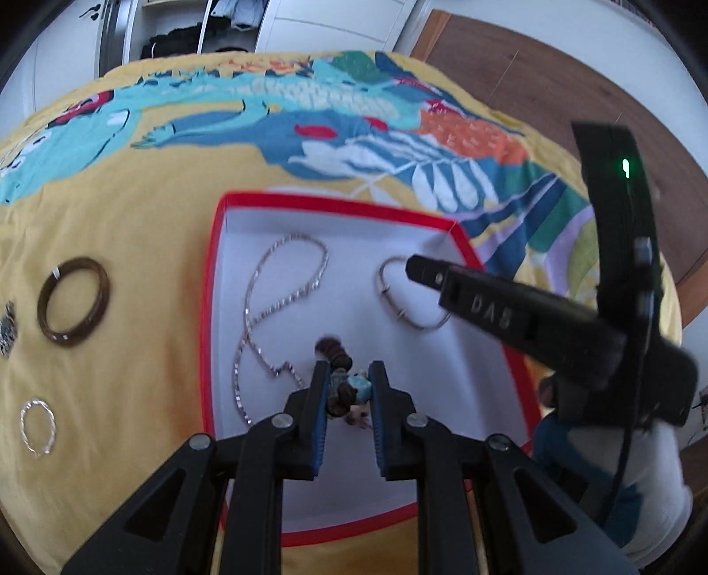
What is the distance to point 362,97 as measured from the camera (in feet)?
1.68

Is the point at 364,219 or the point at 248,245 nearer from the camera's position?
the point at 248,245

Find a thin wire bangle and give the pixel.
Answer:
(394, 305)

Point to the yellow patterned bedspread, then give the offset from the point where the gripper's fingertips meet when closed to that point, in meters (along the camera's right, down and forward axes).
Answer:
[133,221], offset (-0.182, -0.099, 0.037)

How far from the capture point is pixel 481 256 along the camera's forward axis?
276 millimetres

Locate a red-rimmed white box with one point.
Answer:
(213,283)

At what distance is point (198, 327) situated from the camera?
0.14 m

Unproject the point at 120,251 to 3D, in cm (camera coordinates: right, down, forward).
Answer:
(-17.8, -3.7, 15.2)

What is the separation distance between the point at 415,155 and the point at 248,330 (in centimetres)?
35.6

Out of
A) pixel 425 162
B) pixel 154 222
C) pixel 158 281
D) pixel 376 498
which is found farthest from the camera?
pixel 425 162

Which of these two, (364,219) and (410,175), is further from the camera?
(410,175)

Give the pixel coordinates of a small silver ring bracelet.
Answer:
(38, 427)

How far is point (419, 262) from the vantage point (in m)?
0.17

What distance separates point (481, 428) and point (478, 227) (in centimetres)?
23.8

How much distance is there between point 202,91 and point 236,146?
0.29 m

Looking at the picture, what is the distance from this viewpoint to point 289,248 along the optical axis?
20.2 cm

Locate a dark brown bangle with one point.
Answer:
(73,301)

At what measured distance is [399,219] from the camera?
8.65 inches

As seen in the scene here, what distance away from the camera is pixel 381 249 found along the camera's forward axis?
0.754 feet

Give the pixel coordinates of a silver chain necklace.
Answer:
(282, 302)

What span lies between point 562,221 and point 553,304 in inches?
15.64

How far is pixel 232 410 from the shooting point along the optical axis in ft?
0.43

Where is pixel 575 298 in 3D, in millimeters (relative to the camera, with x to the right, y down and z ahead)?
(310, 0, 280)
